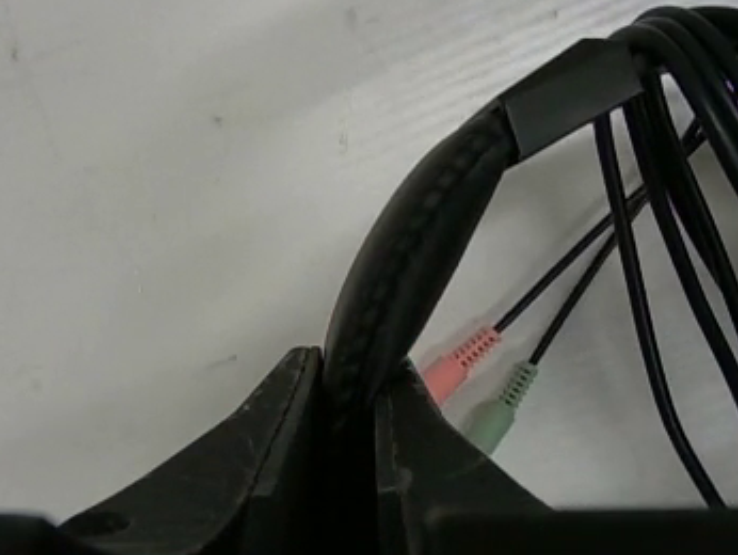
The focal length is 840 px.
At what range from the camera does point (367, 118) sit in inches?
8.71

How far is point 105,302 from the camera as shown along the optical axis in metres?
0.229

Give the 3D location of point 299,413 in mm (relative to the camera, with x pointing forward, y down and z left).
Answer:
(106, 17, 9)

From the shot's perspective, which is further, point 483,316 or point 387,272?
point 483,316

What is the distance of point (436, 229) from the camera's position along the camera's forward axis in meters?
0.124

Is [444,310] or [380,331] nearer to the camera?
[380,331]

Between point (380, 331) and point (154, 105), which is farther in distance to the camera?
point (154, 105)

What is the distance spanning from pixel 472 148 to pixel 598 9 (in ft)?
0.364

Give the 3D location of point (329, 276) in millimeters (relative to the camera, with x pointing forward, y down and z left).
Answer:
(224, 0, 10)

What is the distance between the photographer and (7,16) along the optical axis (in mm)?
227

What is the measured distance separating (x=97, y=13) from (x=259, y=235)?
74 millimetres

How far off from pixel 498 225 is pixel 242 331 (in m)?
0.074

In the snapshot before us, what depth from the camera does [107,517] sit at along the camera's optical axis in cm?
7.4

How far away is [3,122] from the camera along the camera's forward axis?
0.228 m

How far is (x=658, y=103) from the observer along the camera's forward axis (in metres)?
0.138

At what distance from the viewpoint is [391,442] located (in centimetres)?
9.7
